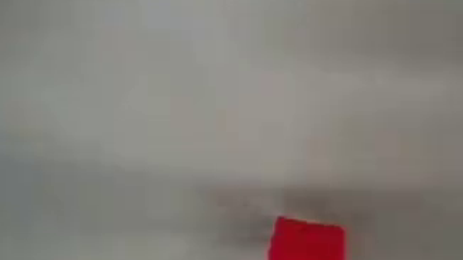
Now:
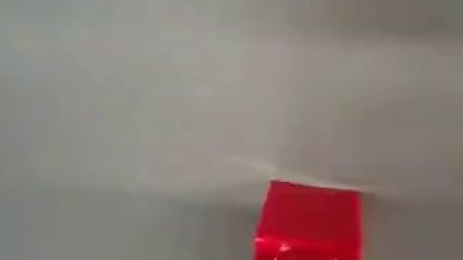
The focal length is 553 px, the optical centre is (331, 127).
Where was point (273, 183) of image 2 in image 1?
[279, 219]
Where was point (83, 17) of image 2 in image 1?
[136, 88]
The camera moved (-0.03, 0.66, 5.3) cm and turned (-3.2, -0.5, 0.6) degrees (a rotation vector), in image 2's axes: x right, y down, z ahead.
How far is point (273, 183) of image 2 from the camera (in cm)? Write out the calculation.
Same point in image 1: (279, 219)
Lens distortion: small
Without the rotation = (279, 219) rotated by (3.2, 0.5, -0.6) degrees = (285, 188)
Parallax in x = 285 − 273 = 12 px
Pixels from centre = 285 − 331 = -46 px
Depth = (focal length × move right − pixels from centre × move ahead) ÷ parallax = (553 × (-0.03) − (-46) × 5.3) ÷ 12 = (-16.59 − (-243.8)) ÷ 12 = 227.21 ÷ 12 = 18.9 cm
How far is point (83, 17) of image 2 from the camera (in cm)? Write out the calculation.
Same point in image 1: (136, 88)
Lens distortion: small
Without the rotation = (136, 88) rotated by (3.2, 0.5, -0.6) degrees = (140, 59)
Parallax in x = 140 − 83 = 57 px
Pixels from centre = 140 − 331 = -191 px
Depth = (focal length × move right − pixels from centre × move ahead) ÷ parallax = (553 × (-0.03) − (-191) × 5.3) ÷ 57 = (-16.59 − (-1012.3)) ÷ 57 = 995.71 ÷ 57 = 17.5 cm
